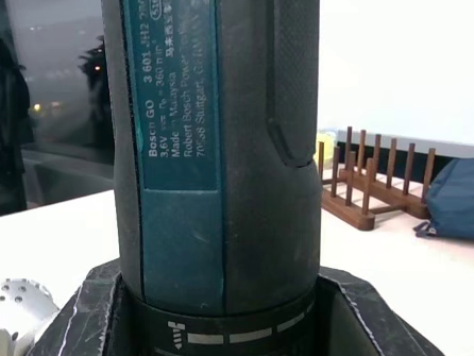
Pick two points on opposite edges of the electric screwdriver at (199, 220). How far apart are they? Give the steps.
Actual span: about 3.5 cm
Edge pixels: (118, 221), (319, 219)
Span in pixels = sqrt((319 - 118)^2 + (221 - 219)^2) = 201 px
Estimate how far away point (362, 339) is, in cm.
6.4
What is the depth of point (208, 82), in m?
0.060
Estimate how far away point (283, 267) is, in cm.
6.8
